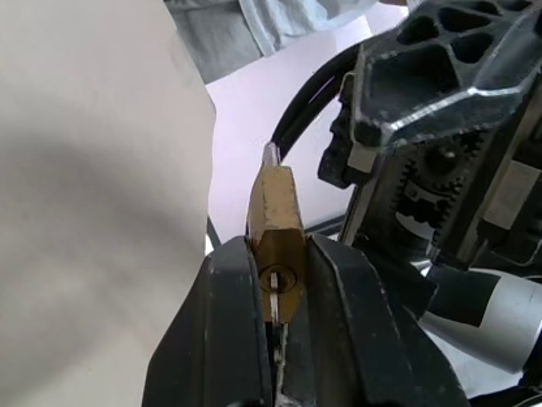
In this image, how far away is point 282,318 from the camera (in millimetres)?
104

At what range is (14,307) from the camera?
16.5 cm

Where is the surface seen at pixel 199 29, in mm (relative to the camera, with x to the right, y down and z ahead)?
(-90, -220, 648)

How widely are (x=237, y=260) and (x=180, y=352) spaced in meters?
0.023

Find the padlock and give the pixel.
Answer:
(276, 219)

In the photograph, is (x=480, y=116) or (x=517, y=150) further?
(x=517, y=150)

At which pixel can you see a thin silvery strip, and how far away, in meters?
(274, 298), 0.103 meters

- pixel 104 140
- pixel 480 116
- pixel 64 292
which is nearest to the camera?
pixel 480 116

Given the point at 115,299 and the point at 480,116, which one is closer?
the point at 480,116

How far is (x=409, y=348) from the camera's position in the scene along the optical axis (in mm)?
67

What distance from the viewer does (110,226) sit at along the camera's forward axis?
0.832ft

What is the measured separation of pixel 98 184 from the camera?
261 millimetres

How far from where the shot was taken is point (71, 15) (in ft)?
1.022

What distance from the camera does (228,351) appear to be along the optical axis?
0.214 ft

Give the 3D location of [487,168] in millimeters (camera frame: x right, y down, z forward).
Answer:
(55, -9, 135)

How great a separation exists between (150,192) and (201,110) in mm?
313

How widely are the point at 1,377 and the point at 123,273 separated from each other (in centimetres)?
10.3

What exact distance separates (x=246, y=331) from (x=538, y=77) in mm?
95

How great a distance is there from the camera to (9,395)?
14.7 cm
